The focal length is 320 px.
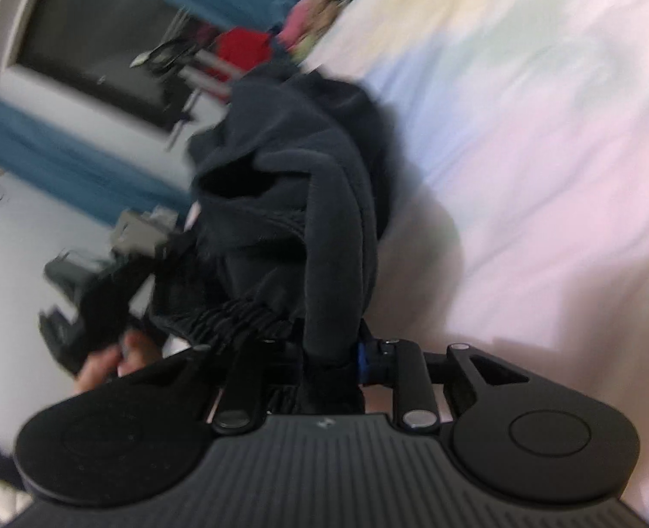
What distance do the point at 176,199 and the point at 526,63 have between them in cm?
229.1

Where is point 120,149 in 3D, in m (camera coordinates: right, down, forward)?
(-1.441, -0.802, 1.832)

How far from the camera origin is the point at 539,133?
161 mm

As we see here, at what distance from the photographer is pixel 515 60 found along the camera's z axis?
18.0 centimetres

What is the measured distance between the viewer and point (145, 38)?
138.1 centimetres

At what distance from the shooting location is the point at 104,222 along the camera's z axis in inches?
81.55

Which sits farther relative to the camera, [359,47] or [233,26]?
[233,26]

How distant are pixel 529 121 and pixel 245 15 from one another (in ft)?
5.411

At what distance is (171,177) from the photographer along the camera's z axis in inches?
80.69

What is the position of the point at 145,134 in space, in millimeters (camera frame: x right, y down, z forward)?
(-1217, -877, 1810)

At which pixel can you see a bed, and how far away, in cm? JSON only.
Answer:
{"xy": [558, 134], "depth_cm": 15.0}

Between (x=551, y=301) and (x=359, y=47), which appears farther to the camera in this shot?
(x=359, y=47)

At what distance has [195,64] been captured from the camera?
1081mm

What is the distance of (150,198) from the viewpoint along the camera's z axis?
2.038 metres

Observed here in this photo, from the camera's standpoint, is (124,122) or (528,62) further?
(124,122)

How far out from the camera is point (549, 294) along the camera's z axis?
0.134 m

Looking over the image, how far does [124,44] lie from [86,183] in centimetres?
103.6

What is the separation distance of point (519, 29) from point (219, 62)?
1356mm
